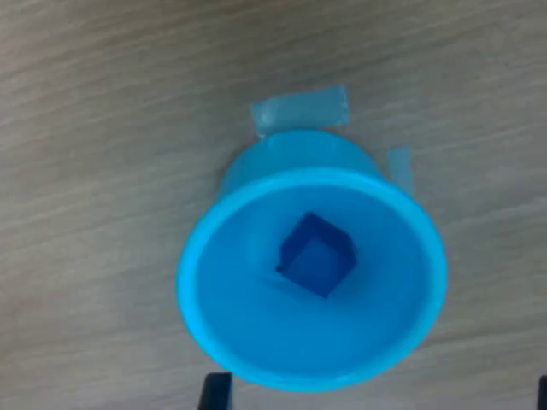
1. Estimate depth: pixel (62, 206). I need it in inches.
It's about 10.2 inches away.
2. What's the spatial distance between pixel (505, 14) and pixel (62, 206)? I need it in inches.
Straight line: 8.7 inches.
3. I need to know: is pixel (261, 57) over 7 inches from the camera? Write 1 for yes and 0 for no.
1
